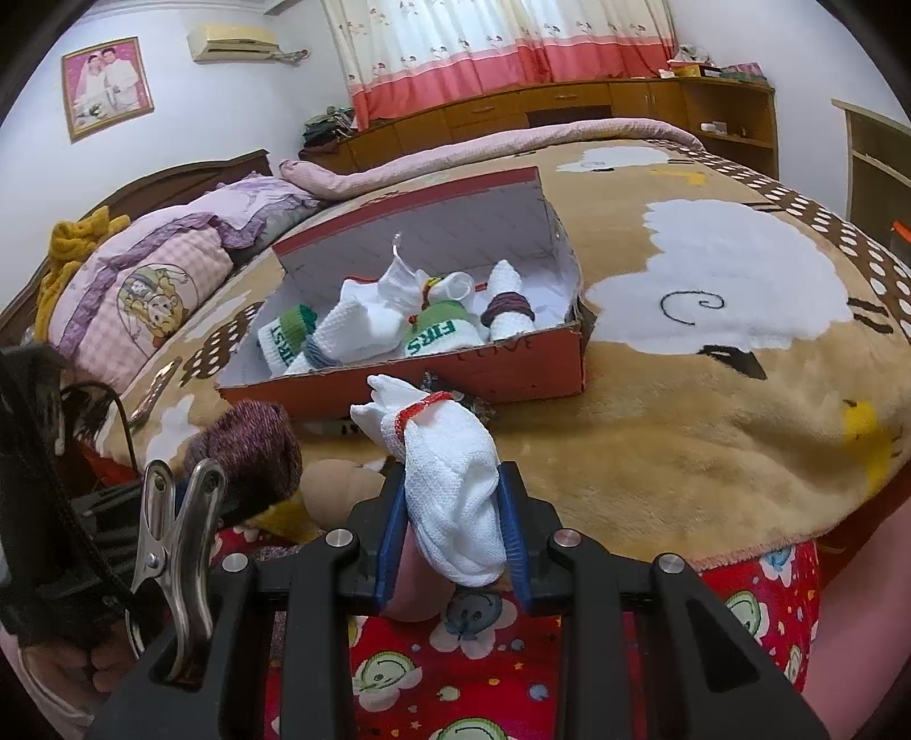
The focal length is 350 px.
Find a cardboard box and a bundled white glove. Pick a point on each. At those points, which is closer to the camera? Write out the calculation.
Cardboard box: at (466, 224), depth ≈ 28.5 cm
Bundled white glove: at (447, 451), depth ≈ 10.0 cm
Compare the depths: 10.0 < 28.5
Closer: bundled white glove
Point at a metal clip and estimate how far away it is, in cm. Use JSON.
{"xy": [185, 576], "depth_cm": 5.2}
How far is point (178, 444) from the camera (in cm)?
30.5
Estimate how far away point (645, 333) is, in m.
0.207
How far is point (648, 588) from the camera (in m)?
0.060
